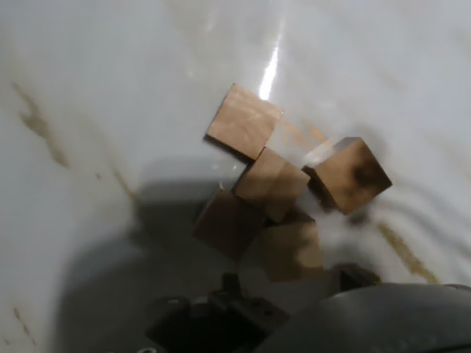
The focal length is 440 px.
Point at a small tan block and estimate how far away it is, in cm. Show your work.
Pixel: (247, 117)
Edge pixels: (220, 108), (270, 136)
Span in pixels = sqrt((270 - 220)^2 + (136 - 108)^2) = 57 px
Actual span ≈ 2.9 cm
Distance = focal length * actual span / span in pixels = 440 * 2.9 / 57 = 22.4 cm
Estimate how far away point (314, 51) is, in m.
0.253
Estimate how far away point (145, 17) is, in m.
0.252
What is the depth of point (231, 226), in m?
0.231
